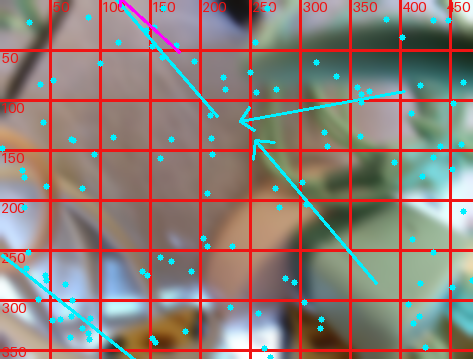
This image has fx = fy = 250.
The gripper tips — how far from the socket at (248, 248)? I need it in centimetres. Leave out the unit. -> 3
